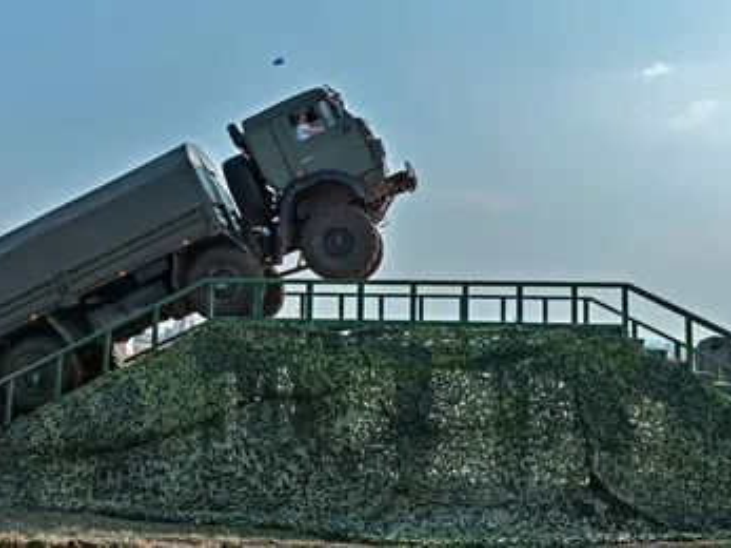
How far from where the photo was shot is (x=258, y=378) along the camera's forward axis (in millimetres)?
12454

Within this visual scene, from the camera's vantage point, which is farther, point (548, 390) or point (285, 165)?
point (285, 165)

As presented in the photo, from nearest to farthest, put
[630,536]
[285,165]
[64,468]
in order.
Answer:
[630,536], [64,468], [285,165]

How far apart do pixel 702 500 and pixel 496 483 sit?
95.1 inches

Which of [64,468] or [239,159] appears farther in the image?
[239,159]

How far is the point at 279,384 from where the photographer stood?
12.4 metres

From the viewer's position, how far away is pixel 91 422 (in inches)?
493

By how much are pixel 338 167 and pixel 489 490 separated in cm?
561

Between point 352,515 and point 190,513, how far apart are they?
1921 millimetres

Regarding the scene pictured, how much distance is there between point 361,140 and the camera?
14.6 metres

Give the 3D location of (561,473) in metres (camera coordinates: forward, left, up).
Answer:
(11.40, -2.35, -2.39)

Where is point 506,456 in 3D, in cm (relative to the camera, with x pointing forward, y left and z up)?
(1162, -172, -222)

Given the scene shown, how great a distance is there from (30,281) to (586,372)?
8.01 meters

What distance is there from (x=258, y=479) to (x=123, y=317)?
418cm

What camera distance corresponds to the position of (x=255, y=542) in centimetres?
980

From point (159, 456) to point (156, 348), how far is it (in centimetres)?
172

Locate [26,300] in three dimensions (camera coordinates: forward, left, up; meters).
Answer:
(14.04, 4.94, -0.38)

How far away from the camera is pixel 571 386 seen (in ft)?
39.2

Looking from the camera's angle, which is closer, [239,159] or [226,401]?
[226,401]

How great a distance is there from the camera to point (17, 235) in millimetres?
14332

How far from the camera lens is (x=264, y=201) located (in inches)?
598

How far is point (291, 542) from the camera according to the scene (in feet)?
32.5

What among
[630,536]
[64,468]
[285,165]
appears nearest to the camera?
[630,536]
